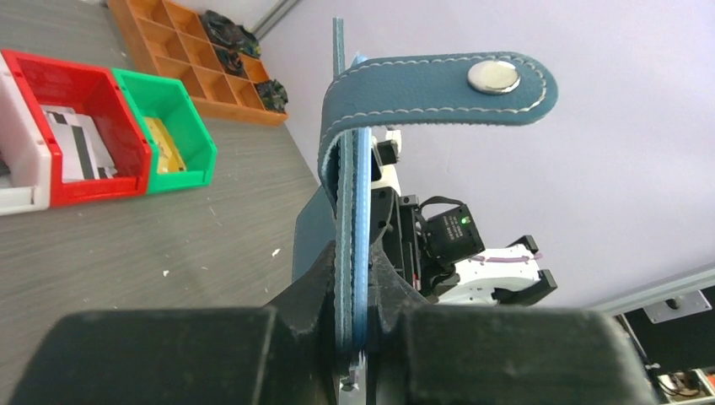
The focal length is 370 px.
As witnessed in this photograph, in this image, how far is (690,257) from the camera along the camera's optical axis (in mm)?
711

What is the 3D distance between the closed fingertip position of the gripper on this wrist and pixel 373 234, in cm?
15.6

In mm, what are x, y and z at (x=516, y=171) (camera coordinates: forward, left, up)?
(809, -355, 74)

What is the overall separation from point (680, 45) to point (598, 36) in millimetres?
133

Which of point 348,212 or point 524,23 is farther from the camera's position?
point 524,23

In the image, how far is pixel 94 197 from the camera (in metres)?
0.46

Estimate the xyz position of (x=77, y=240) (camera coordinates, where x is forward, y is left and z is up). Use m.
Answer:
(0.447, 0.348, -0.044)

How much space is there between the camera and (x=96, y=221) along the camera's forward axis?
47.5 centimetres

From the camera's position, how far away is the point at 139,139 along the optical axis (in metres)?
0.50

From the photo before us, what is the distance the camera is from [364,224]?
3.52 inches

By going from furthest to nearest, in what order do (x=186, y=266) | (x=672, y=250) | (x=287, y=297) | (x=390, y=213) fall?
(x=672, y=250)
(x=186, y=266)
(x=390, y=213)
(x=287, y=297)

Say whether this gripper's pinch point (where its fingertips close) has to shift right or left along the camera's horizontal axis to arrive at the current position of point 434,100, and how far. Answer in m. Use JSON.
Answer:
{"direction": "right", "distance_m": 0.018}

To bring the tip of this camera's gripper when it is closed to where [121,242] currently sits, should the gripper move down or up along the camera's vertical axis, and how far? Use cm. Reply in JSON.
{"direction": "down", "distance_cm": 3.3}

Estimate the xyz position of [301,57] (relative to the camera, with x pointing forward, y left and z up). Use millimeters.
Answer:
(970, 149, 392)

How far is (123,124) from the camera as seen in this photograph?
19.87 inches

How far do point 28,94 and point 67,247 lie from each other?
0.589 feet

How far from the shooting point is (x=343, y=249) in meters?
0.09

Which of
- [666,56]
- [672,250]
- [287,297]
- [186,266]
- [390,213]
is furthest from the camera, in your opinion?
[672,250]

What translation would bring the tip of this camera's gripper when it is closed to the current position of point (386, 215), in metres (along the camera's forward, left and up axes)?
(0.165, -0.028, 0.009)

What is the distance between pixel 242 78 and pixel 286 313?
0.86 metres

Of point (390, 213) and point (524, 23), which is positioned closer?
point (390, 213)

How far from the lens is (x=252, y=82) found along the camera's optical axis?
86.9 centimetres

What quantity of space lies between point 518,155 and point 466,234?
0.51 m

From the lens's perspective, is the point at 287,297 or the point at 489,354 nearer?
the point at 489,354

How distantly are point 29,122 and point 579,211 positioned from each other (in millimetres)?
921

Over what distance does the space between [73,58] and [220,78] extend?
0.27 metres

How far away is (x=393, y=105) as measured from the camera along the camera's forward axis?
0.247 ft
